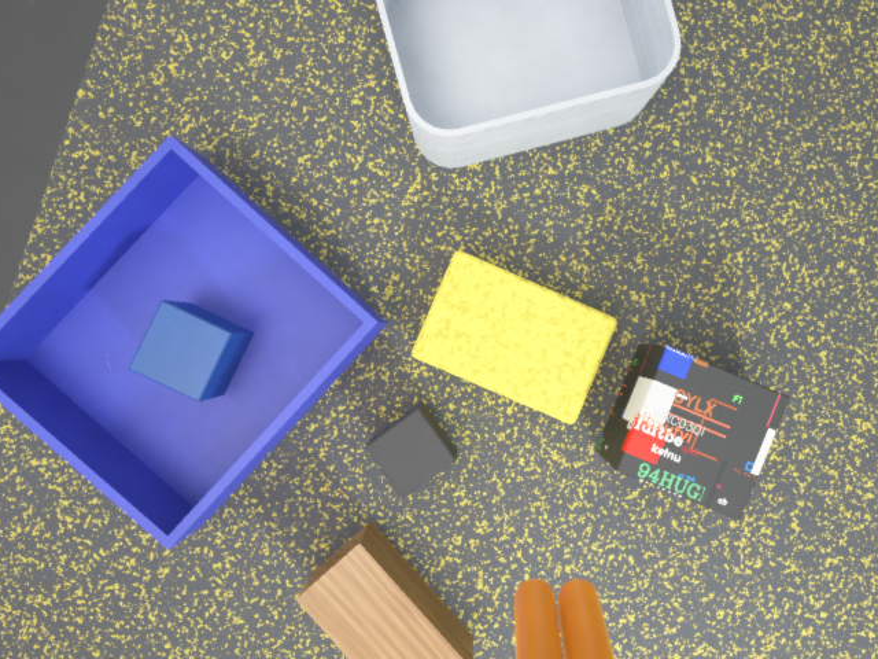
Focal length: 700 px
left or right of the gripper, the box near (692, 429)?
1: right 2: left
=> 1
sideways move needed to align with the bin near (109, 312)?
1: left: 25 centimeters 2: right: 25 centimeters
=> 1
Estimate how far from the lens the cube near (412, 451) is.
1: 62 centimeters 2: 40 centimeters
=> 2
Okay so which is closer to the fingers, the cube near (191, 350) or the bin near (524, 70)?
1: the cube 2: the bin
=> 1
